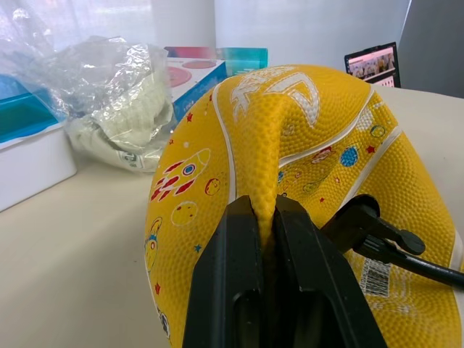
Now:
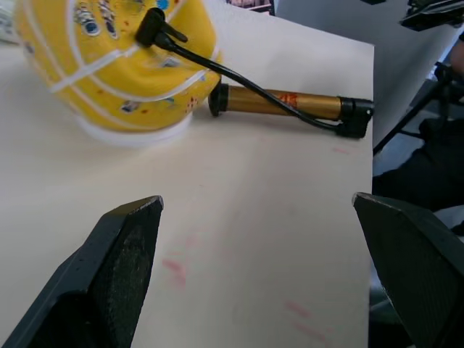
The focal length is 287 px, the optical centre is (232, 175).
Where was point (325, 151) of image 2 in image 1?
out of view
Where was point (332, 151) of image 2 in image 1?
out of view
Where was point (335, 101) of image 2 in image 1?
out of view
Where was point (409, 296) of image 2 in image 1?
on the gripper
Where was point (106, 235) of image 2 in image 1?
on the gripper
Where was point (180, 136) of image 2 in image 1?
out of view
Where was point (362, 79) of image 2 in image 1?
out of view
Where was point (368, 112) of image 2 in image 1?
out of view
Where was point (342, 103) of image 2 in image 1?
out of view
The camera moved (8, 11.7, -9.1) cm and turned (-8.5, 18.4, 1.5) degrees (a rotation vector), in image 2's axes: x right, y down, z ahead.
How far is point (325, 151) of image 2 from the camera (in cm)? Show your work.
Same point in image 1: out of view, so can't triangulate
Depth by eye ≈ 29.3 cm
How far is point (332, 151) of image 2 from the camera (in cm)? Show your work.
Same point in image 1: out of view, so can't triangulate
Depth by eye ≈ 29.5 cm
